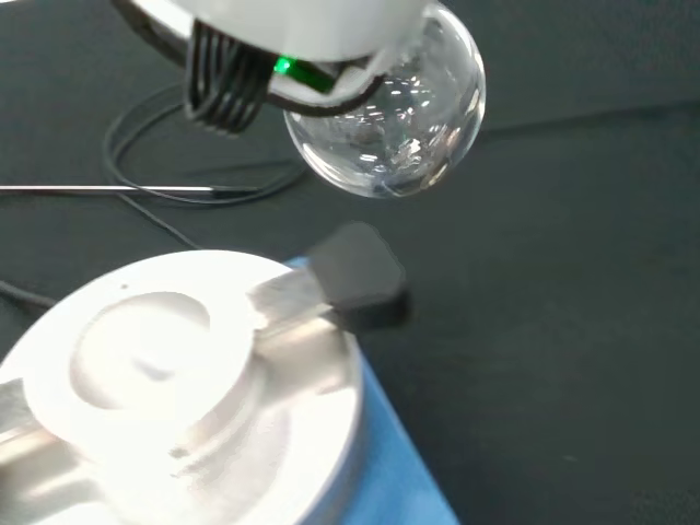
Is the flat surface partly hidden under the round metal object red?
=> No, the flat surface under the round metal object is blue.
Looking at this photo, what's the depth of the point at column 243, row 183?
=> around 48.3 cm
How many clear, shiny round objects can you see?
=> Just one
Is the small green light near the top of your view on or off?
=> It's on
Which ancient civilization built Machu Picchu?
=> The Inca
